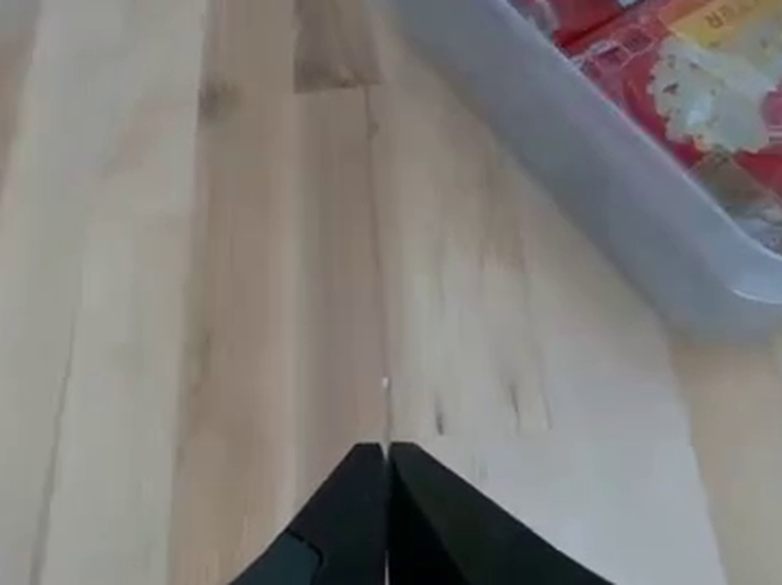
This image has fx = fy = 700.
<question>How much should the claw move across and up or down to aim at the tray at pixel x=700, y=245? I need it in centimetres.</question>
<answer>10.3 centimetres to the right / 1.4 centimetres up.</answer>
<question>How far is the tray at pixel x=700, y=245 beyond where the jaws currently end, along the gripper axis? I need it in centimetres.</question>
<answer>10.7 centimetres.</answer>
